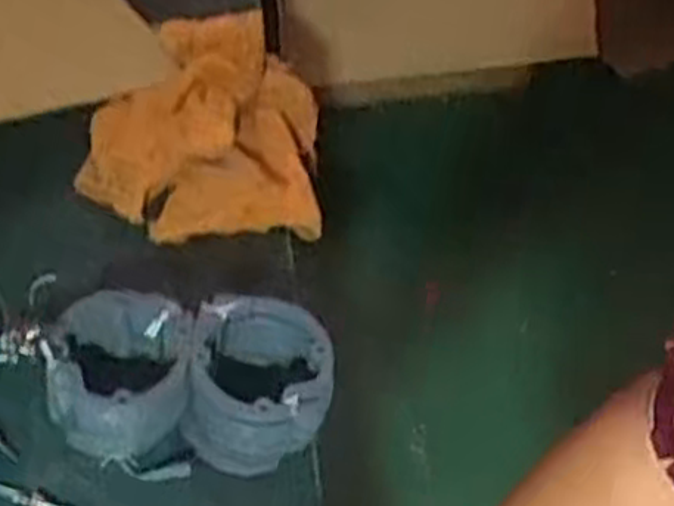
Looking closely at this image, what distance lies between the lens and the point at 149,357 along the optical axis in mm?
796

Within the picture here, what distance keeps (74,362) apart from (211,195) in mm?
216

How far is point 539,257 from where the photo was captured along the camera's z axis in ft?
7.325

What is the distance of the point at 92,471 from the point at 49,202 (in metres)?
0.252

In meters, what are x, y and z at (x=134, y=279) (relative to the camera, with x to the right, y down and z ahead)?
(-0.165, 0.022, 0.843)

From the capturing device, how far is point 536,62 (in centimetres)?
200.8

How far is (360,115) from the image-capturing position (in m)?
2.059

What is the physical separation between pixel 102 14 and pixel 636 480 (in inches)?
32.03

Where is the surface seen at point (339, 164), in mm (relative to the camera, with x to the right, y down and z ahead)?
(4, -178, 2129)

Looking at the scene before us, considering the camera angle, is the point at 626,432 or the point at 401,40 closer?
the point at 626,432

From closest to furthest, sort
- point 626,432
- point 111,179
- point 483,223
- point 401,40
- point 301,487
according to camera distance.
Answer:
1. point 626,432
2. point 301,487
3. point 111,179
4. point 401,40
5. point 483,223

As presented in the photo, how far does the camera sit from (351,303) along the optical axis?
2.171 metres

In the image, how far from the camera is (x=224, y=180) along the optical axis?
0.876 meters

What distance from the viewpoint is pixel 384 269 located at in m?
2.159

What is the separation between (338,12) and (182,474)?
4.007 ft

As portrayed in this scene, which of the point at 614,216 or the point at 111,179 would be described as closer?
the point at 111,179

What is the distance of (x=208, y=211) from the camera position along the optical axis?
866mm

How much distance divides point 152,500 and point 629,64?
1.623m

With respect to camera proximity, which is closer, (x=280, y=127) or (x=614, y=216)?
(x=280, y=127)

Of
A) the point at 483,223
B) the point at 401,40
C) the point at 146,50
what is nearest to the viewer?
the point at 146,50

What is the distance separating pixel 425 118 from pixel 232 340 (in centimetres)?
136.1

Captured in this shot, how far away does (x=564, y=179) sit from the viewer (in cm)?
215.0

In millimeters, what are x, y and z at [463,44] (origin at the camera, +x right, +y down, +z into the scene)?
(221, -368, 1905)
